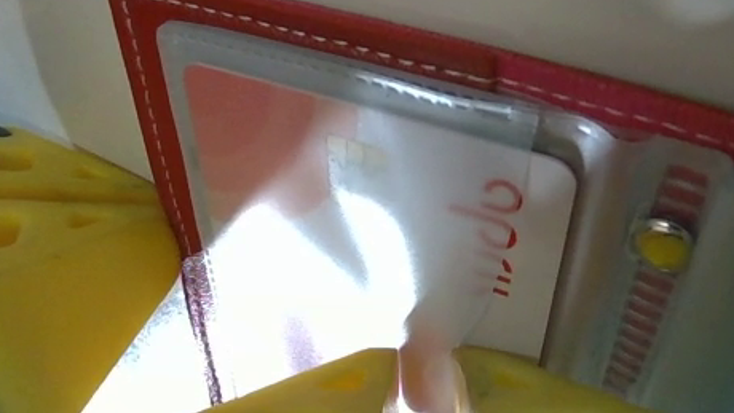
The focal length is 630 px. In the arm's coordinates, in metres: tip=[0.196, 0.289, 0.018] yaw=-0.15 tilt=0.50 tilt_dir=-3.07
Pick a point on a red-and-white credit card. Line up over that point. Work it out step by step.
Red-and-white credit card: pixel (465, 235)
Going straight down, the gripper lands at: (440, 363)
Gap right in the image ≈ 0.003 m
Gap up in the image ≈ 0.027 m
Image right, in the arm's axes = (cos(yaw), sin(yaw)) = (cos(-0.15), sin(-0.15)) = (0.989, -0.149)
Image up, in the arm's axes = (-sin(yaw), cos(yaw)) = (0.149, 0.989)
Move = gap right × image right + gap up × image up = 0.003 × (0.989, -0.149) + 0.027 × (0.149, 0.989) = (0.007, 0.026) m
Goal = tip + move = (0.196, 0.289) + (0.007, 0.026) = (0.203, 0.315) m
Length of the move = √(0.007² + 0.026²) = 0.027 m
Lined up already (within 0.02 m)? 0.027 ≥ 0.02, so no
